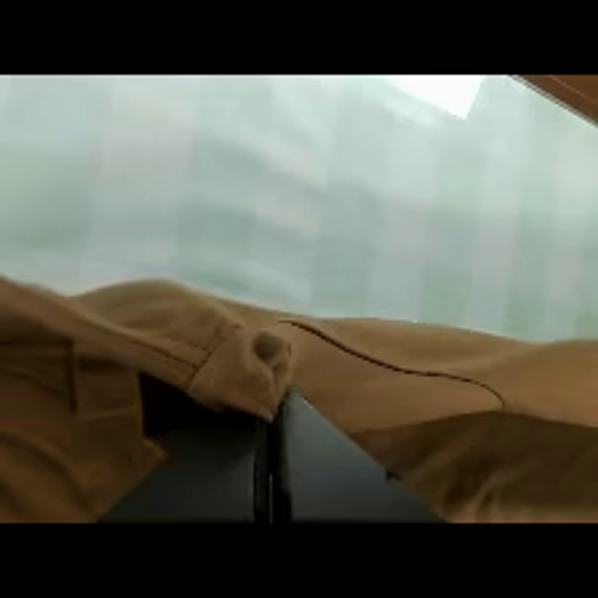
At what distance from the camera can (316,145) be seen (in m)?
0.326

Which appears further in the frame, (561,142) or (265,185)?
(561,142)

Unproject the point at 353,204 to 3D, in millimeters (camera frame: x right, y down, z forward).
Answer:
(40, -56, 339)

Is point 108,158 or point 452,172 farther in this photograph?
point 452,172

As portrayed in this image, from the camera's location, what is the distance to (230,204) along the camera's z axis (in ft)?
0.983

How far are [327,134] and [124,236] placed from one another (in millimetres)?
121

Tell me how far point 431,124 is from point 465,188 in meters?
0.045

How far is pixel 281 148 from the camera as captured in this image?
31.4cm

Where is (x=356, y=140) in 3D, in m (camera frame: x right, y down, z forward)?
(0.041, -0.090, 0.339)

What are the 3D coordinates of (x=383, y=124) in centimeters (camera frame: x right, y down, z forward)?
(5.7, -10.1, 34.9)

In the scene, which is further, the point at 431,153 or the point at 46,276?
the point at 431,153

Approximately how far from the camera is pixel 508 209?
405 mm

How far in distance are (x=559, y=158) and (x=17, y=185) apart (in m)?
0.346

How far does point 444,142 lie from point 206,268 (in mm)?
172

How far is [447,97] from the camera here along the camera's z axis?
0.374 m

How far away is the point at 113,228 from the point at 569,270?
1.045 ft

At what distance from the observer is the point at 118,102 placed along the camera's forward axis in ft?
0.888

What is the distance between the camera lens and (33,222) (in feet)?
0.831

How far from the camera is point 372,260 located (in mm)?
347

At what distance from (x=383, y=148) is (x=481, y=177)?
0.079 metres

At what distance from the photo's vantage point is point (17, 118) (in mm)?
249
